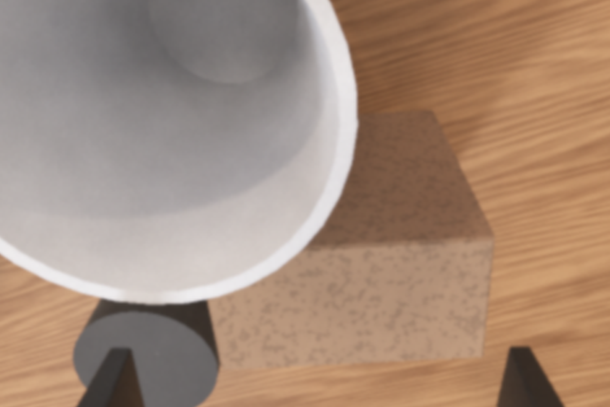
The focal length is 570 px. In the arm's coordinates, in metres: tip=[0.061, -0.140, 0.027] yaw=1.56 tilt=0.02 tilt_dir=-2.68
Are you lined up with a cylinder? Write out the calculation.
Cylinder: at (158, 349)
Spot straight below the gripper: (322, 323)
Error right in the image ≈ -0.062 m
Error up in the image ≈ -0.052 m
Image right, in the arm's axes = (cos(yaw), sin(yaw)) = (cos(1.56), sin(1.56)) = (0.011, 1.000)
Image up, in the arm's axes = (-sin(yaw), cos(yaw)) = (-1.000, 0.011)
Move = error right · image right + error up · image up = -0.062 · (0.011, 1.000) + (-0.052) · (-1.000, 0.011) = (0.051, -0.063) m
Goal = tip + move = (0.061, -0.140) + (0.051, -0.063) = (0.112, -0.203) m
Length of the move = √(0.051² + (-0.063)²) = 0.081 m
Lined up (within 0.02 m)? 0.081 ≥ 0.02, so no
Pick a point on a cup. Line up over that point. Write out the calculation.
Cup: at (114, 70)
Spot straight below the gripper: (322, 323)
Error right in the image ≈ -0.062 m
Error up in the image ≈ 0.051 m
Image right, in the arm's axes = (cos(yaw), sin(yaw)) = (cos(1.56), sin(1.56)) = (0.011, 1.000)
Image up, in the arm's axes = (-sin(yaw), cos(yaw)) = (-1.000, 0.011)
Move = error right · image right + error up · image up = -0.062 · (0.011, 1.000) + 0.051 · (-1.000, 0.011) = (-0.052, -0.061) m
Goal = tip + move = (0.061, -0.140) + (-0.052, -0.061) = (0.009, -0.201) m
Length of the move = √((-0.052)² + (-0.061)²) = 0.080 m
Already lined up (within 0.02 m)? 0.080 ≥ 0.02, so no
